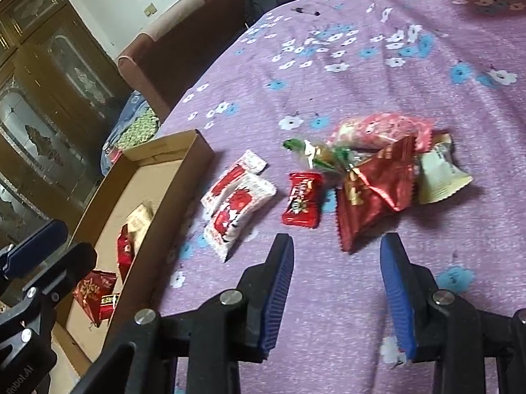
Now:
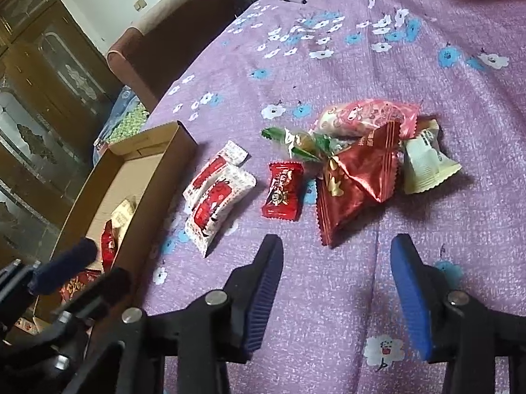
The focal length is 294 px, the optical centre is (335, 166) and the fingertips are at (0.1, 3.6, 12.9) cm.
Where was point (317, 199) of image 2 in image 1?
[337, 207]
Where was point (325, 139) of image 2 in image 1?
[343, 151]
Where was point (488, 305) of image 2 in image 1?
[489, 306]
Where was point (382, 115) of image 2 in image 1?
[398, 129]
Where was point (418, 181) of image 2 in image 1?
[432, 192]
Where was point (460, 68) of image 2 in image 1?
[471, 85]
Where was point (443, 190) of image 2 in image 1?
[455, 200]
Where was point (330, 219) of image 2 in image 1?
[349, 227]
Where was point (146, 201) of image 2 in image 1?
[165, 207]
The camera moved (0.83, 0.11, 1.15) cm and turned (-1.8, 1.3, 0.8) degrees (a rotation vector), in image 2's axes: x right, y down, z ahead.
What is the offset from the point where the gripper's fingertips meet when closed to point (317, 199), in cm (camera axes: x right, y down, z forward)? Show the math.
Match in image 1: (337, 207)
Lens distortion: small
With the camera's turn undone = (337, 207) rotated by (1.8, -1.3, -0.8) degrees = (331, 198)
Shift in x = 331 − 317 = 14 px
Pixels from centre = 331 − 335 = -4 px
Depth = (focal length × move right − pixels from centre × move ahead) / shift = (294 × 0.83 − (-4) × 1.15) / 14 = (244.02 − (-4.6)) / 14 = 248.62 / 14 = 17.8 cm
Right of the camera = (x − centre x) × depth / focal length = (317 − 335) × 17.8 / 294 = -1.1 cm
Down from the camera = (y − centre y) × depth / focal length = (199 − 166) × 17.8 / 294 = 2.0 cm
Offset = (right, down, depth) − fingertips = (-1.1, 2.0, 17.8) − (0.1, 3.6, 12.9) = (-1.2, -1.6, 4.9) cm
Is that point where the fingertips would close? no
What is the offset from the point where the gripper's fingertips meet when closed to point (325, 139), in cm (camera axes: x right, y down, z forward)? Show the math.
Match in image 1: (343, 151)
Lens distortion: too large to triangulate
Depth ≈ 20.4 cm
Right of the camera = (x − centre x) × depth / focal length = (325 − 335) × 20.4 / 294 = -0.7 cm
Down from the camera = (y − centre y) × depth / focal length = (139 − 166) × 20.4 / 294 = -1.9 cm
Offset = (right, down, depth) − fingertips = (-0.7, -1.9, 20.4) − (0.1, 3.6, 12.9) = (-0.8, -5.5, 7.5) cm
Is that point where the fingertips would close? no
